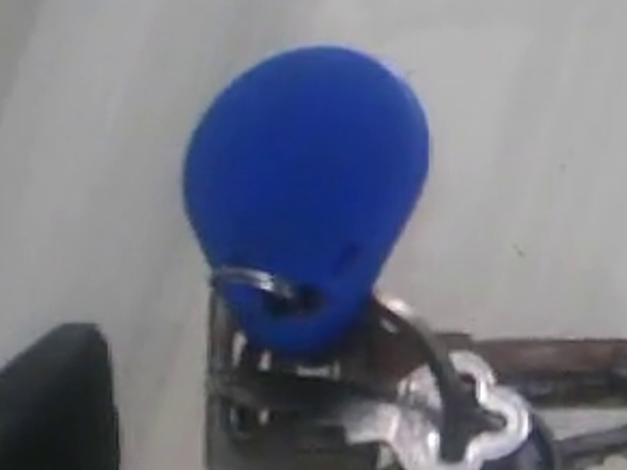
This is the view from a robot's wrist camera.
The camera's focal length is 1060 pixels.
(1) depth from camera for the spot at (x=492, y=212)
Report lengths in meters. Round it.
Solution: 0.21 meters
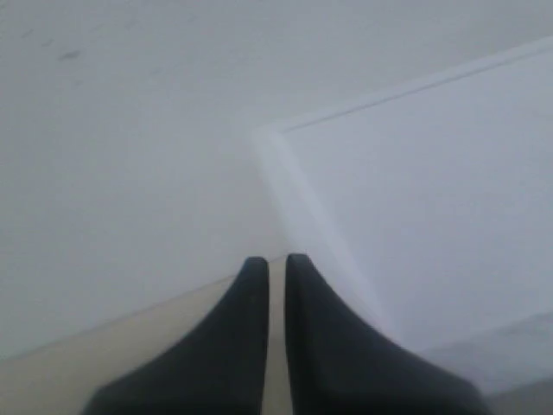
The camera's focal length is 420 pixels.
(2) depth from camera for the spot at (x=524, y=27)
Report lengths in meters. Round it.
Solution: 0.50 meters
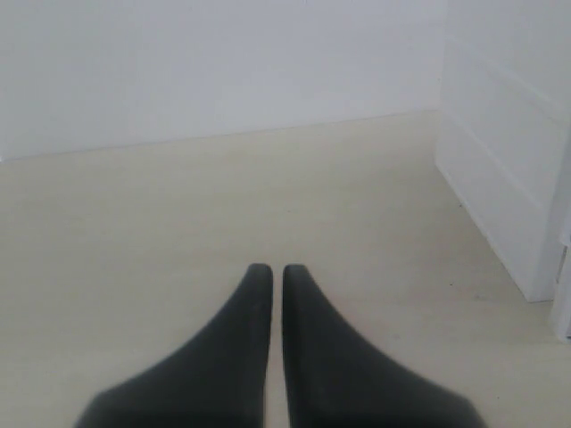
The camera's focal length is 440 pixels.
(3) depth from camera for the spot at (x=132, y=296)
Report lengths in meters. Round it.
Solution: 0.39 meters
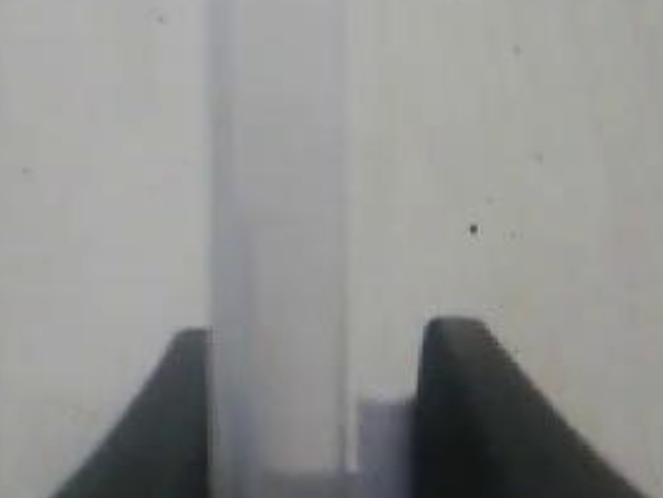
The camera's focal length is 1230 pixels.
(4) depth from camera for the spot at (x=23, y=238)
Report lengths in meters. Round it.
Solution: 0.23 meters
